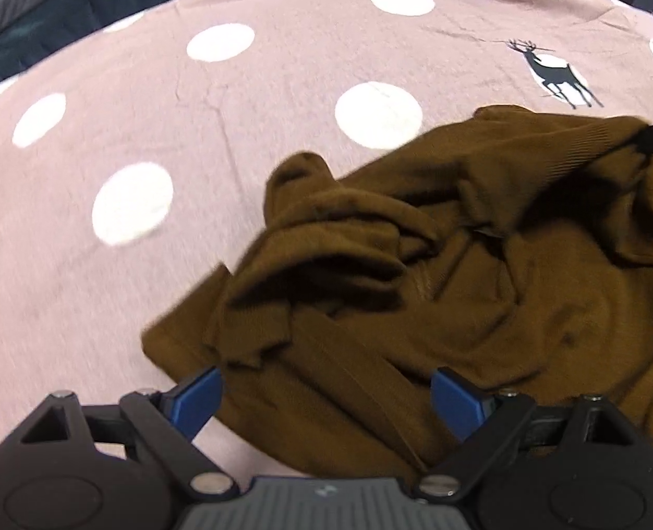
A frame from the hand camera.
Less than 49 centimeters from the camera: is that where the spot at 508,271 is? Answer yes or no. Yes
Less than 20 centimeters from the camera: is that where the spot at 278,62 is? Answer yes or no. No
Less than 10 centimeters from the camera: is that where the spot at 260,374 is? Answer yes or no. No
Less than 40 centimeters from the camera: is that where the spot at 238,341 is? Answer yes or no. Yes
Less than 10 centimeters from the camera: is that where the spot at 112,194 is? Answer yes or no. No
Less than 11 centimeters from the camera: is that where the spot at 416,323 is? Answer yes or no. No
